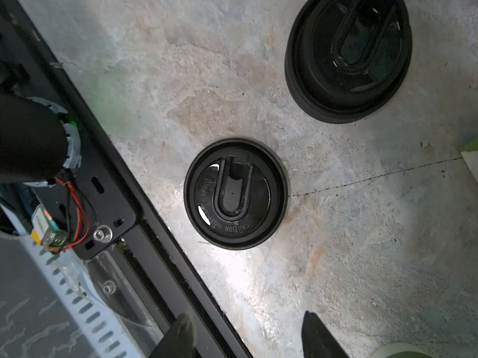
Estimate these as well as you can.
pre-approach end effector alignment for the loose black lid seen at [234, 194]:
left: 0.007 m; up: 0.010 m
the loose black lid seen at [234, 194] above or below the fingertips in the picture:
above
